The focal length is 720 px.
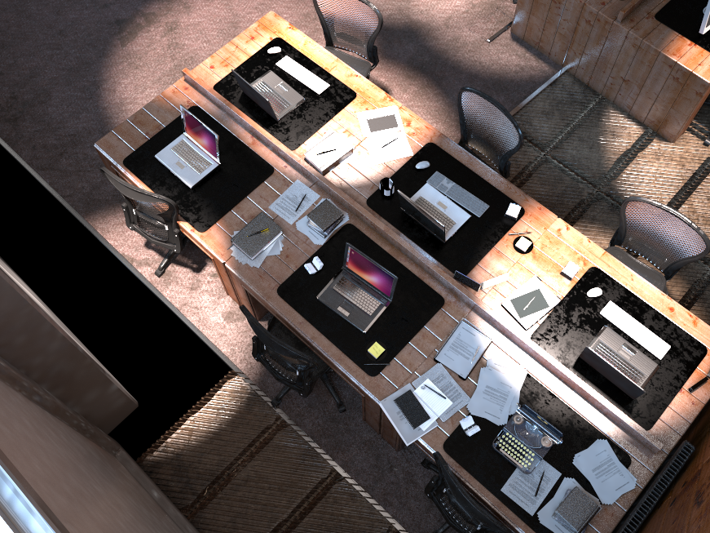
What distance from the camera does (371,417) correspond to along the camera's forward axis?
467 centimetres

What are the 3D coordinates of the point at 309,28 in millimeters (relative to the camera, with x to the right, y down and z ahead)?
(-412, -2143, 6507)

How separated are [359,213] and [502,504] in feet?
6.48

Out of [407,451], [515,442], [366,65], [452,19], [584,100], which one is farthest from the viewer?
[452,19]

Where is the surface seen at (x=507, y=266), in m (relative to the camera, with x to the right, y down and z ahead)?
(0.97, 0.00, 4.61)

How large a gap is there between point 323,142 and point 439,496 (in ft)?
7.99

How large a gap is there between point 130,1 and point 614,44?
14.1ft

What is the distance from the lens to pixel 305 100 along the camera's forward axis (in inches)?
205

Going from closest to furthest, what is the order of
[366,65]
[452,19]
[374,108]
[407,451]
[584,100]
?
[407,451] → [374,108] → [366,65] → [584,100] → [452,19]

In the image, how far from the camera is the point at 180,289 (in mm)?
5383

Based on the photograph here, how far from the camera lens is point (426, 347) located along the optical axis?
14.4ft

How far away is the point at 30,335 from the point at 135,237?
7.18 ft

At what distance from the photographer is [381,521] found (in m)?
4.65

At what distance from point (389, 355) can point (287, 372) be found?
68 centimetres

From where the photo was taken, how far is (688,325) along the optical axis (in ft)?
14.5

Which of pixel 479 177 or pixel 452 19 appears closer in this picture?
pixel 479 177

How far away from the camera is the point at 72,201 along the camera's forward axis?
5.74 metres

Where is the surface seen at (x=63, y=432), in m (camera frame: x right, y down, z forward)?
(-1.46, 0.83, 3.65)

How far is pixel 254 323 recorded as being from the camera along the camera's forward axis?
4.11m

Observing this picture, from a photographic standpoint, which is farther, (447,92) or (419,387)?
(447,92)

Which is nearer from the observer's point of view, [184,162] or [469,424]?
[469,424]

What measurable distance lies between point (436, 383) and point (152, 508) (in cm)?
179

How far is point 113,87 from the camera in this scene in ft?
20.5
